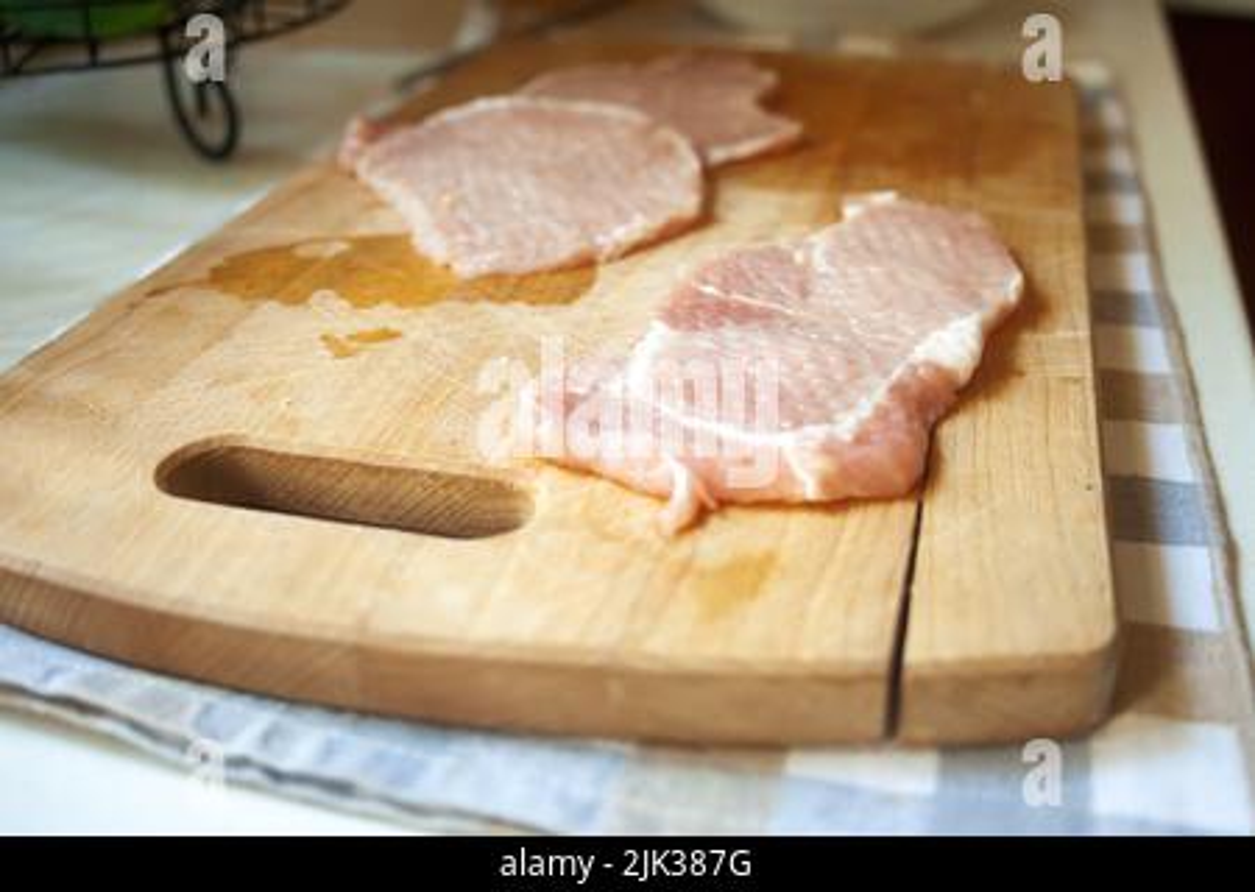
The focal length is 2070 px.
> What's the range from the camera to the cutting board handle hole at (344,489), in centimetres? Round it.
54 centimetres
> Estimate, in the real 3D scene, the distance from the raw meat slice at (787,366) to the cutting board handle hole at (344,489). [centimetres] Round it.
12 centimetres
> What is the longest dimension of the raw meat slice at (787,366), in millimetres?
142 millimetres
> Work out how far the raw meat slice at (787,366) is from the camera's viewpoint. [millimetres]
550 millimetres
